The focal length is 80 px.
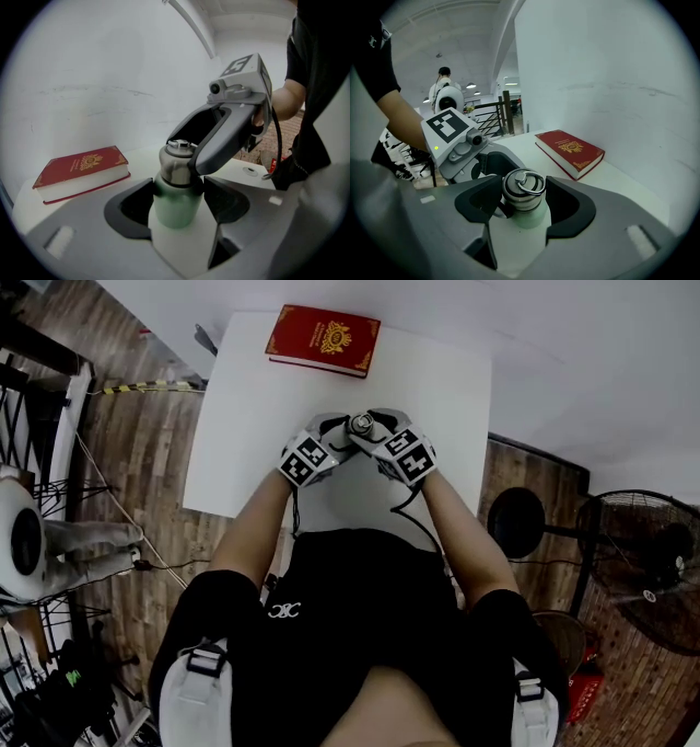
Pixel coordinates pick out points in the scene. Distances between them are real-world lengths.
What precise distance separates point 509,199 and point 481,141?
10.2cm

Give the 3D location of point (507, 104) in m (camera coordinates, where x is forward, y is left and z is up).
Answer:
(1.948, 0.440, 0.811)

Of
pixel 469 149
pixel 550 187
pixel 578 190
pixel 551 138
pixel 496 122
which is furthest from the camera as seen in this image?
pixel 496 122

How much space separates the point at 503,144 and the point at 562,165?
325 mm

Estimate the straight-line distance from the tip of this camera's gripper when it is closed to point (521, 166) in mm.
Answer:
40

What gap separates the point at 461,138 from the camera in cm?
10.7

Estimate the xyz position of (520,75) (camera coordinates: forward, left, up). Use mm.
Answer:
(750, 54, 656)

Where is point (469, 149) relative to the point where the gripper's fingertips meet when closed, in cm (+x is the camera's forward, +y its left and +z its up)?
(0.8, 8.1, 3.3)

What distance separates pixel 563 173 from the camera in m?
0.25

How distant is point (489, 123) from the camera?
2.89m

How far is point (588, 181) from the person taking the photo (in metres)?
0.20

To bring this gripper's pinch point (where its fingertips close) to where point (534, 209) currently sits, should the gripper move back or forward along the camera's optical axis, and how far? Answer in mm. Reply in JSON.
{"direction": "back", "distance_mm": 18}

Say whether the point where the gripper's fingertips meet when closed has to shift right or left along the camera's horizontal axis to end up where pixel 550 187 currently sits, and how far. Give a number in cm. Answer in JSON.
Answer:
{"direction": "right", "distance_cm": 3.4}

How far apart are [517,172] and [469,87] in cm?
559.5

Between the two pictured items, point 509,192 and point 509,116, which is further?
point 509,116

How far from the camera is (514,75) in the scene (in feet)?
11.71

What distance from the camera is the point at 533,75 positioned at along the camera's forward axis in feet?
1.81

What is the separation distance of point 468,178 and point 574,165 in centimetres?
24.9

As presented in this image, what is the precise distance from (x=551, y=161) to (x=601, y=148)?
0.722ft

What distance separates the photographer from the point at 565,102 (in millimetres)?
387

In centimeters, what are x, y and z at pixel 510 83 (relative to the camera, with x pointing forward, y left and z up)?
(381.8, 77.9, 281.2)

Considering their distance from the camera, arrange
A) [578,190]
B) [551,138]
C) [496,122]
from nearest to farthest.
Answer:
[578,190] < [551,138] < [496,122]

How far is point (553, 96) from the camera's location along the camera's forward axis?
44.7 cm

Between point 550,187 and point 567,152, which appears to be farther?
point 567,152

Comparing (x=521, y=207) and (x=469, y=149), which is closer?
(x=521, y=207)

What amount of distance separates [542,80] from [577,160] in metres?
0.53

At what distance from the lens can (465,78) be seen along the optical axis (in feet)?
10.49
